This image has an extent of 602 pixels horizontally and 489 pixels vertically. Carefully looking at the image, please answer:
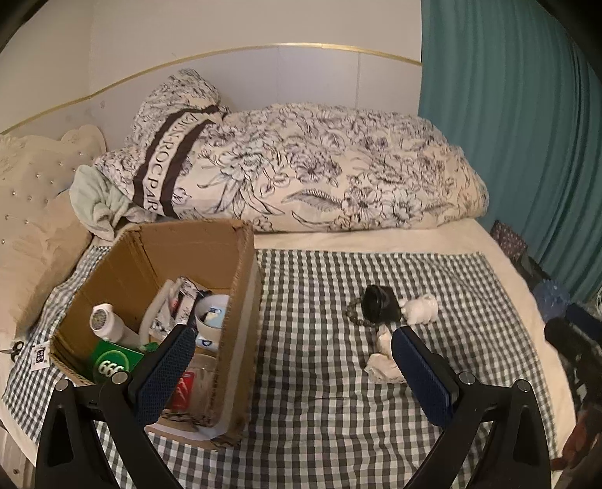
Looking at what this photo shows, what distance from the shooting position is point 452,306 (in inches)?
15.20

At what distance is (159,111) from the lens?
24.10 inches

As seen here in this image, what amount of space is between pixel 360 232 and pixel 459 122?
111.3cm

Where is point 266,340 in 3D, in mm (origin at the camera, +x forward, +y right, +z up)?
(342, -52, -146)

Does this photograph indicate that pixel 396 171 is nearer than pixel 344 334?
No

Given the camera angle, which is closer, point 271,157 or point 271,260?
point 271,260

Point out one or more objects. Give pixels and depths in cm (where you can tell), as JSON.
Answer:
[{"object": "checked cloth", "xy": [321, 381], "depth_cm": 28.8}, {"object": "padded cream headboard", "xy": [26, 195]}, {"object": "open cardboard box", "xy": [245, 265], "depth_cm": 27.6}, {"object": "rolled floral duvet", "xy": [302, 172], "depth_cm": 53.3}, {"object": "teal curtain", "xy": [515, 129]}, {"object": "bead chain", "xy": [352, 313]}]

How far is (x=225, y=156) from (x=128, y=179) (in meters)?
0.267

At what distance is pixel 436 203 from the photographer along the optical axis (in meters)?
0.577

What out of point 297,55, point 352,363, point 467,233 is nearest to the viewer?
point 352,363

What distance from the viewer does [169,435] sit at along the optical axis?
161 mm

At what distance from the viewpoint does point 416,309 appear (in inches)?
14.01

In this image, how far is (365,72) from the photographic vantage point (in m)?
0.926

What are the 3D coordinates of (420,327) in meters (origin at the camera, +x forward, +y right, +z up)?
(0.358, 0.207, -0.139)

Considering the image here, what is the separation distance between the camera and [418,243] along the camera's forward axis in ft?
1.803

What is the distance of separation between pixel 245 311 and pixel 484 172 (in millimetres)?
1656

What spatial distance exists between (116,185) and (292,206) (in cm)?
49.4

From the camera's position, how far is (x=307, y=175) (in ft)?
1.746
